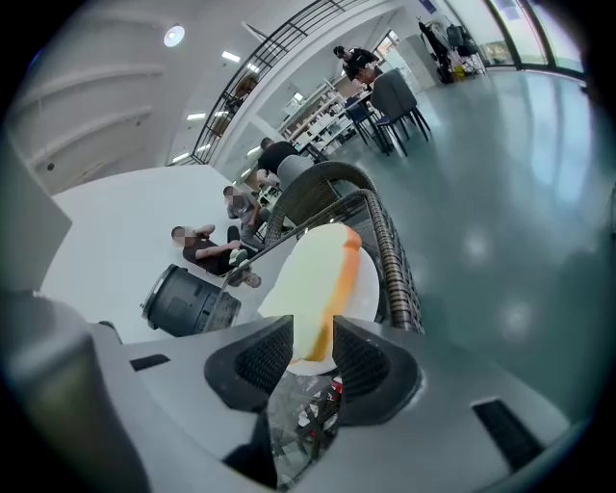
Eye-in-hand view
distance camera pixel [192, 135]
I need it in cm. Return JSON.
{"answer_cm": 331.9}

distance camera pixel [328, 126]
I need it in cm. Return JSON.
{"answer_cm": 319.1}

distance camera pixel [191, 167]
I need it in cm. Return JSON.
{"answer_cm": 215.8}

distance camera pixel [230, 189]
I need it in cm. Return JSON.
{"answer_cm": 179.7}

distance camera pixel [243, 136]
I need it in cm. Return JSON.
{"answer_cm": 347.3}

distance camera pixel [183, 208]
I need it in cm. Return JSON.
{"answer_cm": 173.5}

